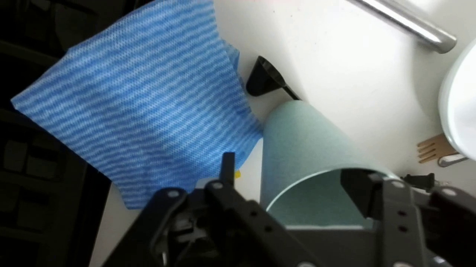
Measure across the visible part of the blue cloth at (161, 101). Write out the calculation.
True span ~ 15.6 cm
Edges: (70, 148), (238, 63)
Span in the image = sqrt((238 - 70)**2 + (148 - 63)**2) = 188 px
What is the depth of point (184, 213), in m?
0.110
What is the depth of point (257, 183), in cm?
29.0
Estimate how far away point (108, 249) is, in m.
0.290
